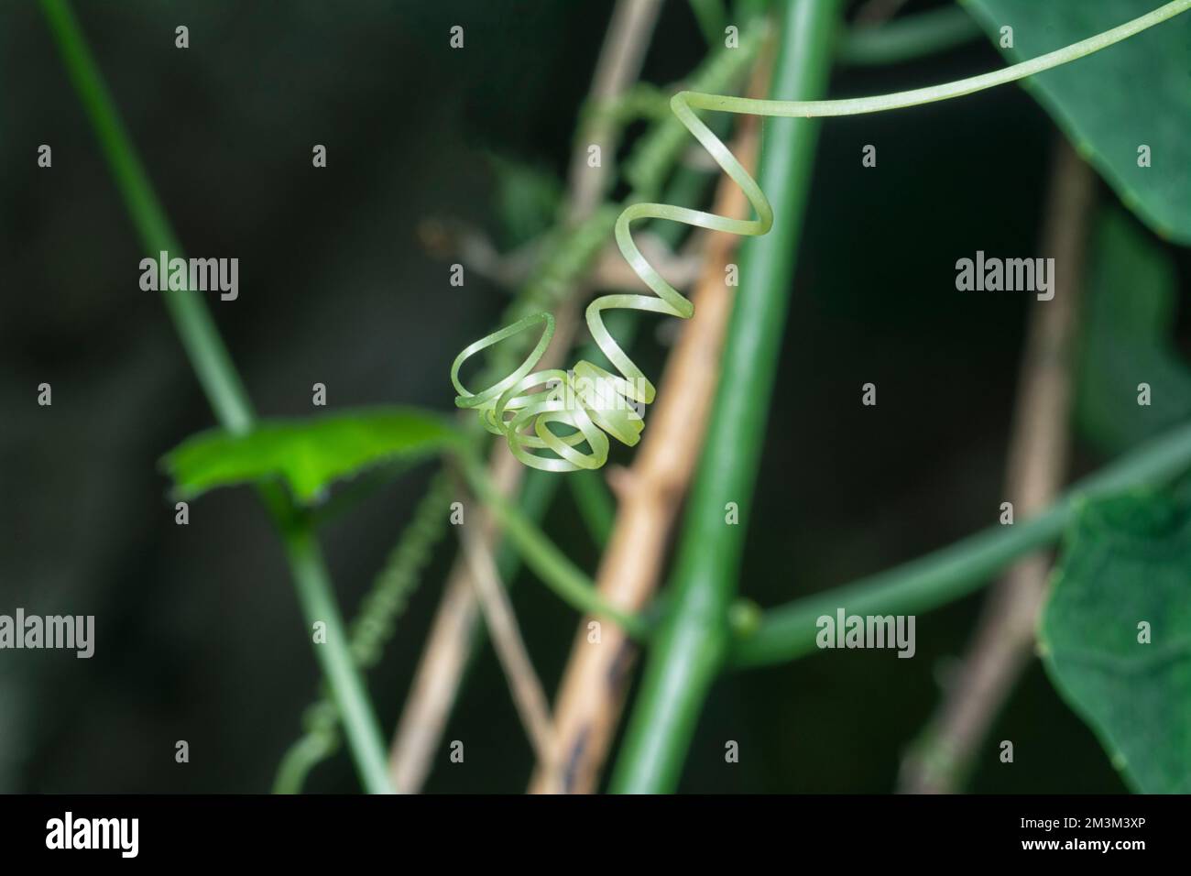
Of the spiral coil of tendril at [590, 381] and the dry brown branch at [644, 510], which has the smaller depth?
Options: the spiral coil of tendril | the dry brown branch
the spiral coil of tendril
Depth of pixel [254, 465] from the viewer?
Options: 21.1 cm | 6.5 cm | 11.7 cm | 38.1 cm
11.7 cm
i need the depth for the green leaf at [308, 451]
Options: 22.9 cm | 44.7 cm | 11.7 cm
11.7 cm
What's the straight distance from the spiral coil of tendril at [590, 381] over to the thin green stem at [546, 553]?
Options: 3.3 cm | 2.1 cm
2.1 cm
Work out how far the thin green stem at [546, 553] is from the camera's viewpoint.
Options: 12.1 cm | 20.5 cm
12.1 cm
